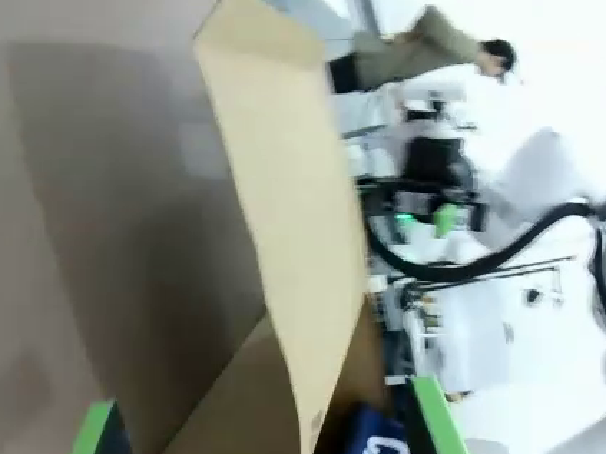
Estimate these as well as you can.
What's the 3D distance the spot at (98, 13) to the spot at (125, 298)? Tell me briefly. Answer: The distance separating the spot at (98, 13) and the spot at (125, 298) is roughly 15.5 centimeters.
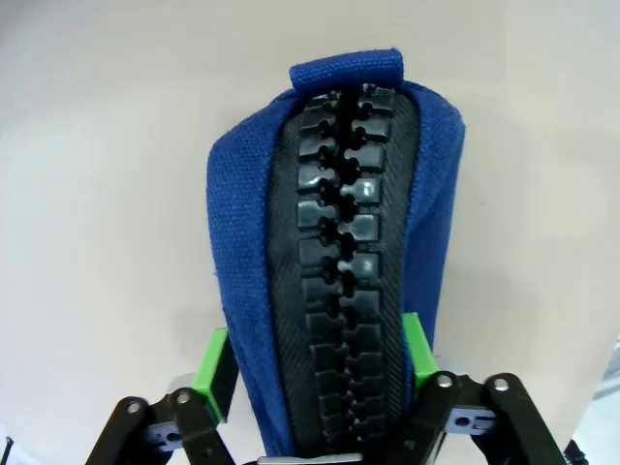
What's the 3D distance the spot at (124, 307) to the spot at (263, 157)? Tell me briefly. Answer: The distance separating the spot at (124, 307) and the spot at (263, 157) is roughly 15.3 centimeters.
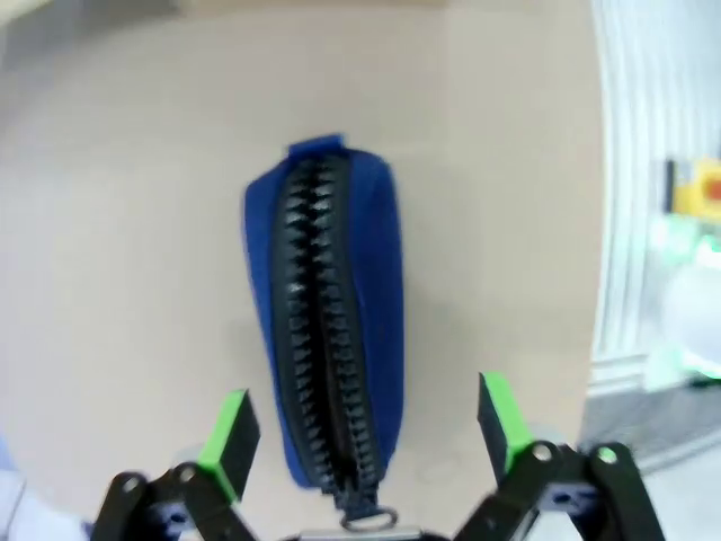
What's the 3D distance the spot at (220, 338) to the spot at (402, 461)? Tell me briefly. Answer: The distance separating the spot at (220, 338) and the spot at (402, 461) is roughly 17.4 centimeters.
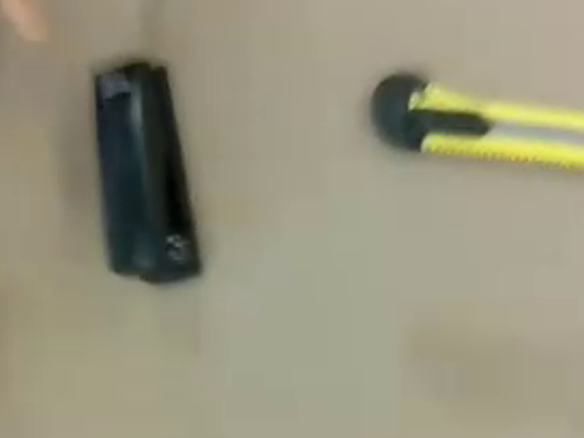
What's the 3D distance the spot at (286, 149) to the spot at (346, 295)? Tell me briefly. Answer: The distance separating the spot at (286, 149) and the spot at (346, 295) is roughly 8.0 centimeters.
